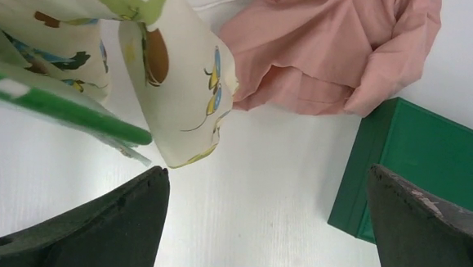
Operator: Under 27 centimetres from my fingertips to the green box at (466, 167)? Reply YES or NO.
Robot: NO
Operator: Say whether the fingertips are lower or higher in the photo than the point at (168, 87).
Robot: lower
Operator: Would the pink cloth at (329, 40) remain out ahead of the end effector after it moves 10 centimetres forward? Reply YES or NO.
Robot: YES
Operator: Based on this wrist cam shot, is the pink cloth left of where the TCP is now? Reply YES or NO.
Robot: NO
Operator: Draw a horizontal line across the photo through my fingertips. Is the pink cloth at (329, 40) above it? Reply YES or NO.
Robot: YES
